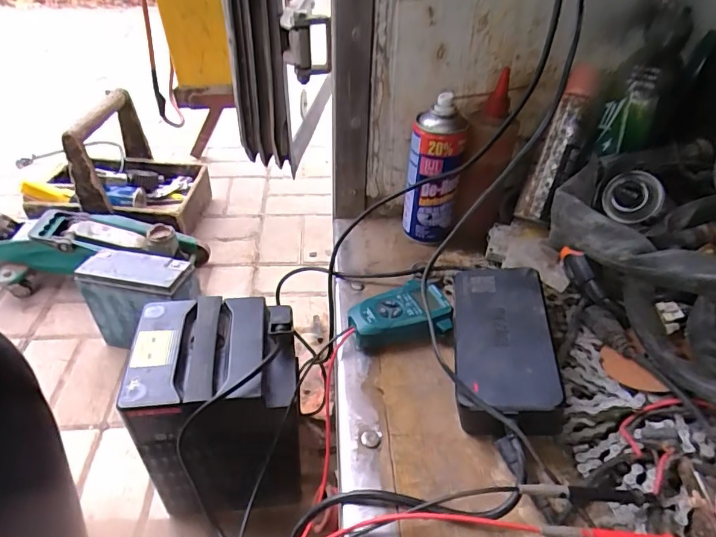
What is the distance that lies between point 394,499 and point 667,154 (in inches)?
17.38

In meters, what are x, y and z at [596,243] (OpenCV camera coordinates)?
(0.203, -0.021, 0.404)

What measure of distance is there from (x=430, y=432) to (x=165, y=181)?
1.06 metres

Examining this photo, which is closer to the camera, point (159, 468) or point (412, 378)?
point (412, 378)

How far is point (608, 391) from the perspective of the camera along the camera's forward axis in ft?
1.41

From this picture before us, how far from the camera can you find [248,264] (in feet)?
3.54

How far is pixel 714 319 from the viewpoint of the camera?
1.317 feet

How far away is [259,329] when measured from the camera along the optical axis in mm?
572

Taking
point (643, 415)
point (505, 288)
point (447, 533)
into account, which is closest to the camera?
point (447, 533)

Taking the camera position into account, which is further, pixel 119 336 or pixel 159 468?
pixel 119 336

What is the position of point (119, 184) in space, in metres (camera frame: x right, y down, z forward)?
(-0.537, -0.189, 1.073)

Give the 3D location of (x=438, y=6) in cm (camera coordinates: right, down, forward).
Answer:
(8.8, -28.6, 52.0)

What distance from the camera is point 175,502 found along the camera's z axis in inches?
24.72

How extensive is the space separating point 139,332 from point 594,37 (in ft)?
2.04

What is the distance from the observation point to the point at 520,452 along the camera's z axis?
36.7cm

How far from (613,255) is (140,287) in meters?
0.68

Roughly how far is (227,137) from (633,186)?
126.4cm

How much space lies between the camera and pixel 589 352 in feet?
1.55

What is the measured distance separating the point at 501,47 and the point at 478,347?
34.8 cm

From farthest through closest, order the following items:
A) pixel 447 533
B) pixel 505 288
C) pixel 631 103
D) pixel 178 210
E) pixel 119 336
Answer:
pixel 178 210, pixel 119 336, pixel 631 103, pixel 505 288, pixel 447 533

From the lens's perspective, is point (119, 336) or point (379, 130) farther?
point (119, 336)

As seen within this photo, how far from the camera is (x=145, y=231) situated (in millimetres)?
997

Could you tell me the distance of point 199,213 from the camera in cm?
119.2
